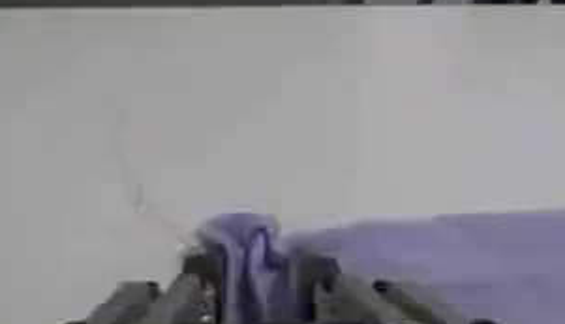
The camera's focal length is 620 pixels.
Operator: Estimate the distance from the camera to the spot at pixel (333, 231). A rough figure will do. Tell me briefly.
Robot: Somewhere near 26 centimeters.
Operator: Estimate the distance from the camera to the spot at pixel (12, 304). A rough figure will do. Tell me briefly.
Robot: Somewhere near 21 centimeters.
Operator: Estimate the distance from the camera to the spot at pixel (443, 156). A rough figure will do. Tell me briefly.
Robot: Somewhere near 32 centimeters.
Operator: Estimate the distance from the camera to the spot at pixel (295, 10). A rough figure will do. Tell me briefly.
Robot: Somewhere near 48 centimeters.
